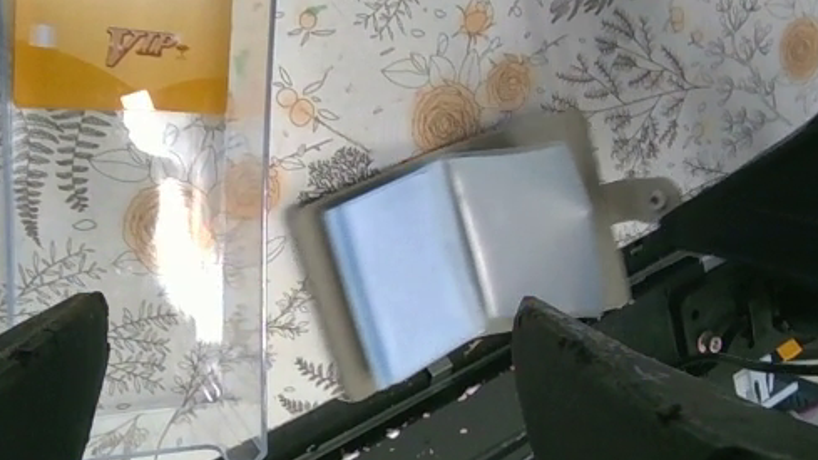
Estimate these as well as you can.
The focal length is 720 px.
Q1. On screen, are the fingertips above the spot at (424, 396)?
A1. Yes.

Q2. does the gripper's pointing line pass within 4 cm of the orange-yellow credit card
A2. No.

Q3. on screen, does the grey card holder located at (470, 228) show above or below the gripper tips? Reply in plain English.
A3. In the camera image, the grey card holder located at (470, 228) is above the gripper tips.

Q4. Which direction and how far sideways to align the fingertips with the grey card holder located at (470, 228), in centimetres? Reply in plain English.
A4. Roughly 8.1 cm to the right for the grey card holder.

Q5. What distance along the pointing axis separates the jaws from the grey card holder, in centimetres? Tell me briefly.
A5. Still 14.9 cm.

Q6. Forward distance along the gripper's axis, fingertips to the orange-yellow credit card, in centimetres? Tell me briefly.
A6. About 16.2 cm, forward only.

